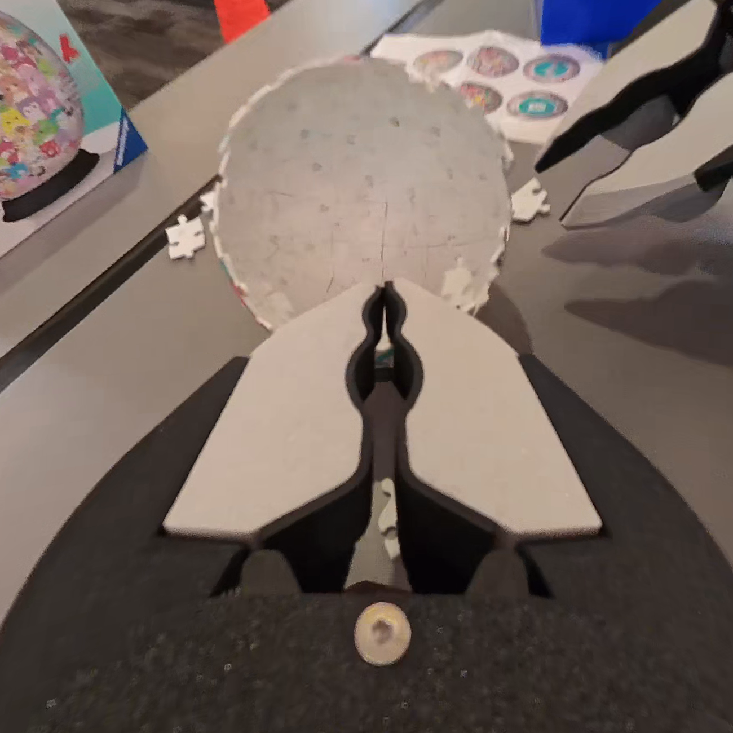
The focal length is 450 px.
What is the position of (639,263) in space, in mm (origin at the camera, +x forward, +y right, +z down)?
(242, 154, -59)

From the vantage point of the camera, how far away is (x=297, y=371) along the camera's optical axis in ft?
0.30

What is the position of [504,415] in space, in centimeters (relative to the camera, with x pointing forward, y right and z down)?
(8.1, 2.5, 0.8)

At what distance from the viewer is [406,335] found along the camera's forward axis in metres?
0.10

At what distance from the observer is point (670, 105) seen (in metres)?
0.20

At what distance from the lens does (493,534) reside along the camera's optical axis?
65mm

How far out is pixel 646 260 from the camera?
0.24 m

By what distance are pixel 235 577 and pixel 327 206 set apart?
0.500 feet

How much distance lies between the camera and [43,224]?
0.35 metres

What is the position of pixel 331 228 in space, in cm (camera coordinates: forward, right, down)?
(18.6, -1.4, -5.9)

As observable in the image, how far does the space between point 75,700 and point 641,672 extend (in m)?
0.06

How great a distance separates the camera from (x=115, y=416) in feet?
0.83

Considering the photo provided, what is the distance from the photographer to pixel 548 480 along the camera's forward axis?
0.07 meters

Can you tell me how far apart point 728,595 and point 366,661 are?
1.78 inches

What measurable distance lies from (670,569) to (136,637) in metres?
0.06

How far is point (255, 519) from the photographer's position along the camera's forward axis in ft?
0.22
